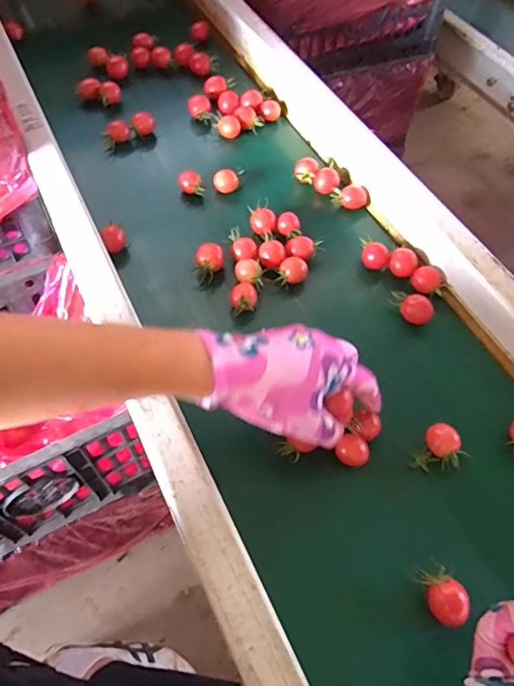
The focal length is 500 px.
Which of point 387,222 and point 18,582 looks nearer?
point 387,222

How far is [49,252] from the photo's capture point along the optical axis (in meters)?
0.648

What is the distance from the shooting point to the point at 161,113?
684 mm

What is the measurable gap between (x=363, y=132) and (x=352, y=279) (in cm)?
18.9

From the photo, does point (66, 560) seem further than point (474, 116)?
No

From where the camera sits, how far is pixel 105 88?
26.38 inches

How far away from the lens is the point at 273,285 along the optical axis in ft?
1.712

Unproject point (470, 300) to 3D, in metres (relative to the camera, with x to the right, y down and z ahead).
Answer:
(0.206, -0.041, 0.486)

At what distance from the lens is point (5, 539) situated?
25.04 inches

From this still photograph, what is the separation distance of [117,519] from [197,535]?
433mm

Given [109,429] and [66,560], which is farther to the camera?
[66,560]

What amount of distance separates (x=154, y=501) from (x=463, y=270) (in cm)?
52.3

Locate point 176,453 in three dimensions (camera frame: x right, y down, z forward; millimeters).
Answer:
(-59, 81, 369)

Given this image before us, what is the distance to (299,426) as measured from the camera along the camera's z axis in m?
0.354

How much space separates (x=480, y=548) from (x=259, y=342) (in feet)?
0.869

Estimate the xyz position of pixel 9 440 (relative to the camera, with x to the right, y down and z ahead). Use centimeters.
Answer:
(-34.0, 13.3, 69.0)

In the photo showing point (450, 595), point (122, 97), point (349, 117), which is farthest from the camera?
point (122, 97)

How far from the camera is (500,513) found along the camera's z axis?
0.432m

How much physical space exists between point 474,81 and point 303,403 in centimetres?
115.4

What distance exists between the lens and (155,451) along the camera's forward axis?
14.49 inches

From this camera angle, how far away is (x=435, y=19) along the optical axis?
0.945m

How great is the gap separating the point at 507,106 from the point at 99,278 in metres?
1.008

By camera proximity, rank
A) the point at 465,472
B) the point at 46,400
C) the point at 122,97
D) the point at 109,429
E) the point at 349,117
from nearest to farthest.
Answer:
the point at 46,400
the point at 465,472
the point at 109,429
the point at 349,117
the point at 122,97
